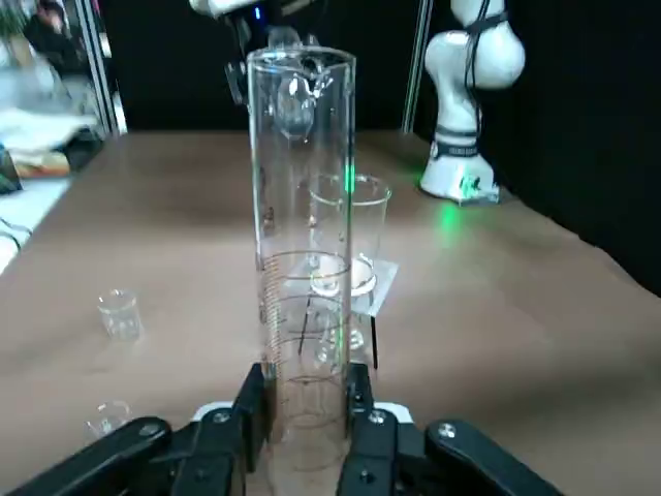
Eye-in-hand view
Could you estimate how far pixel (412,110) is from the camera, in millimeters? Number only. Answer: 1633
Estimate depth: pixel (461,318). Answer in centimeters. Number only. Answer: 66.3
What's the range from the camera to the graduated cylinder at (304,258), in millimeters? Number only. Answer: 119
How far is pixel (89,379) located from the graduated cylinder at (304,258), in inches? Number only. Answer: 20.6
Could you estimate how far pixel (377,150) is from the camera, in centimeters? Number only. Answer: 144.6
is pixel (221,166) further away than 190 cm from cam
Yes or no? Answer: No.
